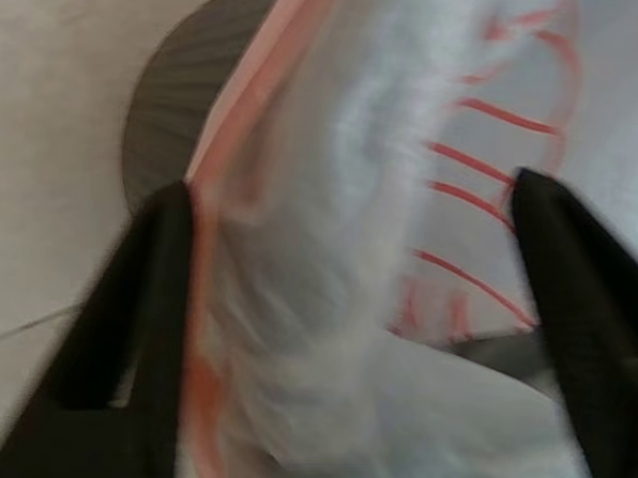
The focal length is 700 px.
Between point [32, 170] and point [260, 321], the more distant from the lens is point [32, 170].
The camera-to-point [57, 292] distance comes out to 36.5 cm.
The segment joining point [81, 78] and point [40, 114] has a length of 2.8 cm.
